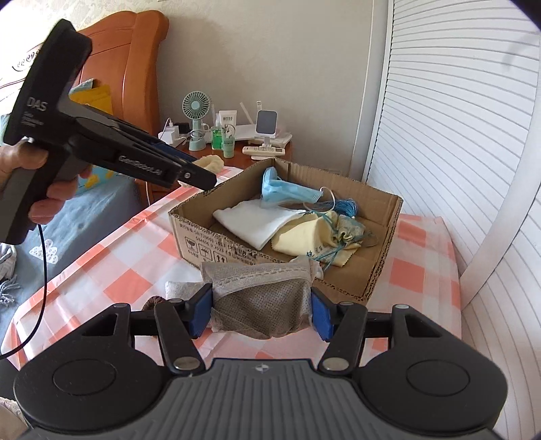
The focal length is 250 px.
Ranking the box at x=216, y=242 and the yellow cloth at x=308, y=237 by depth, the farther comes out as the yellow cloth.
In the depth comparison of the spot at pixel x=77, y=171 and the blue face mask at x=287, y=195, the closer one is the spot at pixel x=77, y=171.
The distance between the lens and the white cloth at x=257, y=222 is 37.8 centimetres.
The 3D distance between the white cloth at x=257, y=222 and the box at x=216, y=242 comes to 11.4 centimetres.
